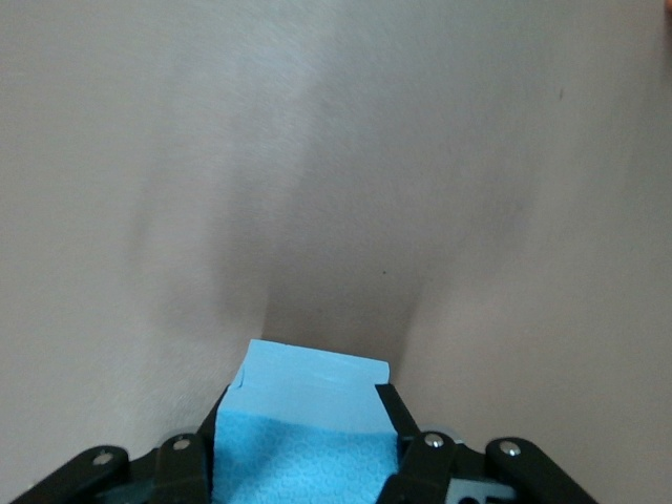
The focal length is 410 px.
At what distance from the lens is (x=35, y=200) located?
16.8 cm

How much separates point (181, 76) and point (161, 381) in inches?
5.22

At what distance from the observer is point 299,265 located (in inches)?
7.13

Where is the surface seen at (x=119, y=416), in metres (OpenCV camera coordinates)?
(-0.099, 0.073, 0.181)

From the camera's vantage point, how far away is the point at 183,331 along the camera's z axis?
0.179m

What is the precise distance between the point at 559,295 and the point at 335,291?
10.8cm

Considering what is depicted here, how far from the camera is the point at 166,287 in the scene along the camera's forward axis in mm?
177

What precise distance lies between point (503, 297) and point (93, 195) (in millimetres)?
188

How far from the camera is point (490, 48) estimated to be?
17.9cm

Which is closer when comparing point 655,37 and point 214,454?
point 214,454

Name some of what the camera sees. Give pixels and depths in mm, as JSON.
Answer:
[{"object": "small light sky-blue matte cube", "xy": [310, 421], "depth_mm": 118}]

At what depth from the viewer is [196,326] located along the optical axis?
0.180 meters

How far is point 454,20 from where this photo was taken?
176 mm

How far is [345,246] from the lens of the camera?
0.182 m

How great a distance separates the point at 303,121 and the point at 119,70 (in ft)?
0.256

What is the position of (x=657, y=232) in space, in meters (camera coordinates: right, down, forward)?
(0.155, -0.010, 0.195)

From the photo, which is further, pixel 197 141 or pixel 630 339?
pixel 630 339

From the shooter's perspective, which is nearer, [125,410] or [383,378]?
[383,378]
